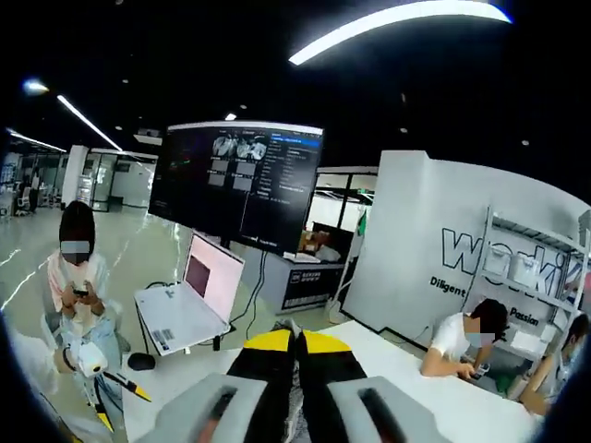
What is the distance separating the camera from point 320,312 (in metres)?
2.647

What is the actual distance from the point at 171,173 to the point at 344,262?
96.66 inches

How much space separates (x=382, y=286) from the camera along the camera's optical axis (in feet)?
7.943

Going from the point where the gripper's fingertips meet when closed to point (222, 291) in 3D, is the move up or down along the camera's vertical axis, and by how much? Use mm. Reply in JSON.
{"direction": "down", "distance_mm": 123}

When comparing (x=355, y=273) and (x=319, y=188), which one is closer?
(x=355, y=273)

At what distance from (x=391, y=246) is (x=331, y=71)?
2.319 meters

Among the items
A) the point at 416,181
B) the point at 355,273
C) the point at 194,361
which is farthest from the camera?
the point at 355,273

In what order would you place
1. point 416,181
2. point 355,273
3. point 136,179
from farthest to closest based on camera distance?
point 136,179 > point 355,273 > point 416,181

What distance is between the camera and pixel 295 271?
224.0 centimetres

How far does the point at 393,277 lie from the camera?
233.3cm

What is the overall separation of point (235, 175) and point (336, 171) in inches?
150.70

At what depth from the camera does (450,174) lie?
74.85 inches

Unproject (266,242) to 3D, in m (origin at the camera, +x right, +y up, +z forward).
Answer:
(-0.083, -0.015, 0.522)

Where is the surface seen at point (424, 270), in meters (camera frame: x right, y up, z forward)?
(1.605, -0.433, 2.060)

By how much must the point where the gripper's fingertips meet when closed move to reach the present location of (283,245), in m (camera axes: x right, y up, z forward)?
(-0.047, 0.033, 0.387)

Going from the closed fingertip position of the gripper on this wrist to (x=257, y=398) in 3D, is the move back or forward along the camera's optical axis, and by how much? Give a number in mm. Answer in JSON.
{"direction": "back", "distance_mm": 79}

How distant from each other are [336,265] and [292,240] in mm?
2145

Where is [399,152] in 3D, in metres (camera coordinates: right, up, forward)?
(1.497, 1.235, 2.384)

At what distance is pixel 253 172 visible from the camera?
500 millimetres

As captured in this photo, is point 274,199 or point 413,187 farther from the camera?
point 413,187

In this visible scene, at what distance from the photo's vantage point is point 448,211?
1920mm

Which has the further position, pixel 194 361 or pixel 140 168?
pixel 140 168

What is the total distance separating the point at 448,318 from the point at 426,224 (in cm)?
167.3

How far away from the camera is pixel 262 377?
0.206 feet

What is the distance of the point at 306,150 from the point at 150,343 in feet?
5.851

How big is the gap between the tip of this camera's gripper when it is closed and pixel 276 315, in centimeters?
238.1

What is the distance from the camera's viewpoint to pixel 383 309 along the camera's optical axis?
2358 mm
